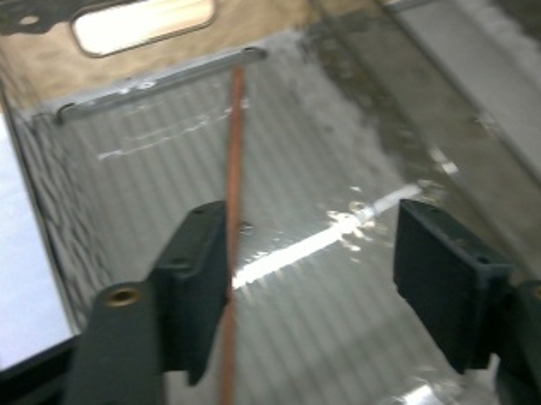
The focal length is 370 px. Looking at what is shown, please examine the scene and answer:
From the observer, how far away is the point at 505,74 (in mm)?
288

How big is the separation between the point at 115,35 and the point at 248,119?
9.3 cm

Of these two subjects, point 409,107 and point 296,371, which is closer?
point 296,371

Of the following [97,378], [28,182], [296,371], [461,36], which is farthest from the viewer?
[461,36]

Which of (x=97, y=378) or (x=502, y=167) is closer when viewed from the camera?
(x=97, y=378)

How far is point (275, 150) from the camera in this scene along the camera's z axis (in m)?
0.241

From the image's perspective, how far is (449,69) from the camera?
11.28 inches

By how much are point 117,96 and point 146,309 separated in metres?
0.222

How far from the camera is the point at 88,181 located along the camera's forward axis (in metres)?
0.224

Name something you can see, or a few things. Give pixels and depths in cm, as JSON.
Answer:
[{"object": "chopstick", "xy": [232, 169], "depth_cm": 23.1}]

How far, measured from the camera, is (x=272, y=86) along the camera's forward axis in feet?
0.862

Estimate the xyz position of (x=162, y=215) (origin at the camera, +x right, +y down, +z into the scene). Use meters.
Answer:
(-0.062, 0.007, 0.217)

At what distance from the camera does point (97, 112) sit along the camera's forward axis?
0.244 meters

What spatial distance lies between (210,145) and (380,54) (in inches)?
4.61

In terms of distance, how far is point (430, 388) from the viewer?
18.6 cm

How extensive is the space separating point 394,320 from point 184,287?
16.2 centimetres

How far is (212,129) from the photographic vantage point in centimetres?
24.5

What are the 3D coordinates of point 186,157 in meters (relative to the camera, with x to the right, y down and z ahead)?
(-0.052, -0.029, 0.234)
